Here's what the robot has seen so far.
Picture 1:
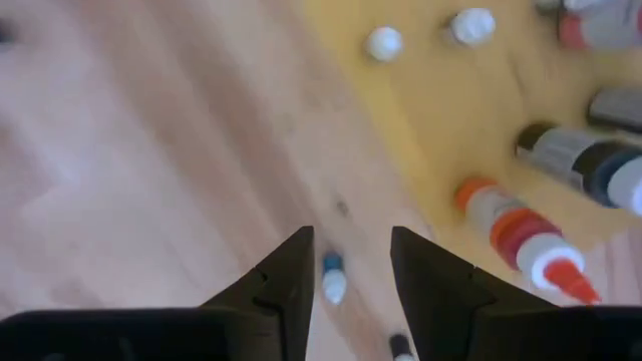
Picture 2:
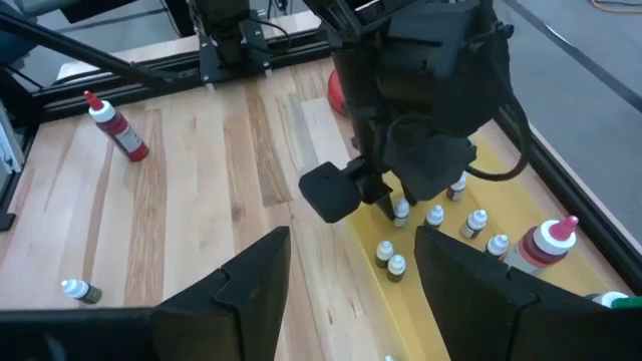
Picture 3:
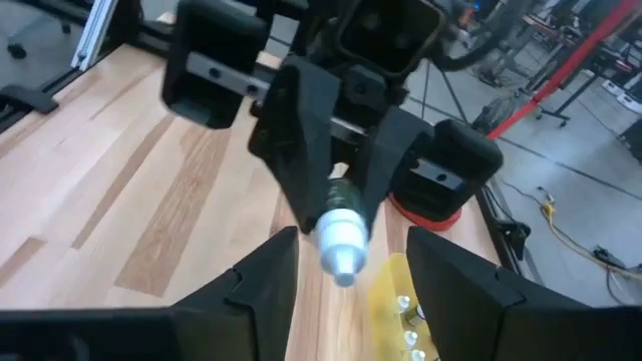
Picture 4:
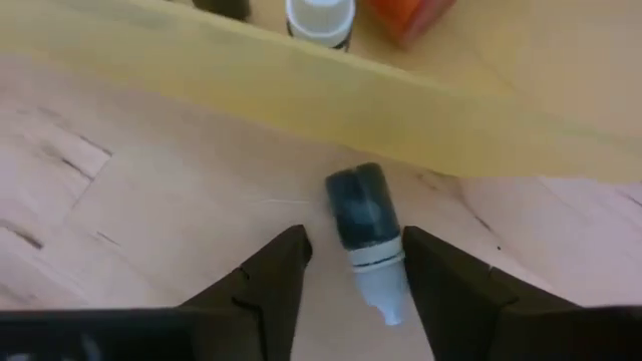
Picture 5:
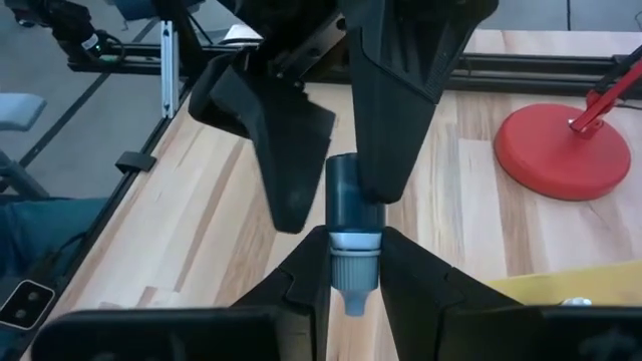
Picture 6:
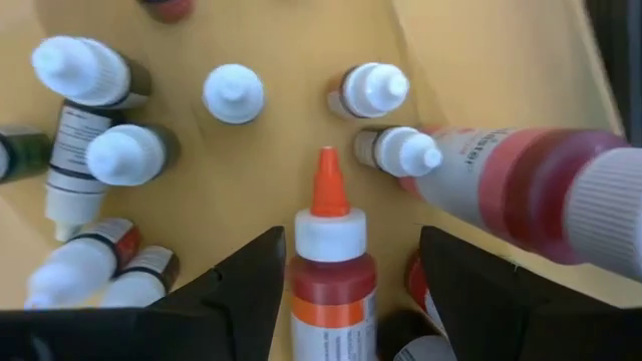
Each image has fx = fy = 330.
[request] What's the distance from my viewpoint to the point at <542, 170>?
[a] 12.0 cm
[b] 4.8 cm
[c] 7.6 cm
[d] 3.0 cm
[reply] c
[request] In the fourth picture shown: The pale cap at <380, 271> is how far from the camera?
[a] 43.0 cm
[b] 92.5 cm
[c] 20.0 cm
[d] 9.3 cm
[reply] d
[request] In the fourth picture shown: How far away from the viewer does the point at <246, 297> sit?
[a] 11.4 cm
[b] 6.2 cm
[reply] b
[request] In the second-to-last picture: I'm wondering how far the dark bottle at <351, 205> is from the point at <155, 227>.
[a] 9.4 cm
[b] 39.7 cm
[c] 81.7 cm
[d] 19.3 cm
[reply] b
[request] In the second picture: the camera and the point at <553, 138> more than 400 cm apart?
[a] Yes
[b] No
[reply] b
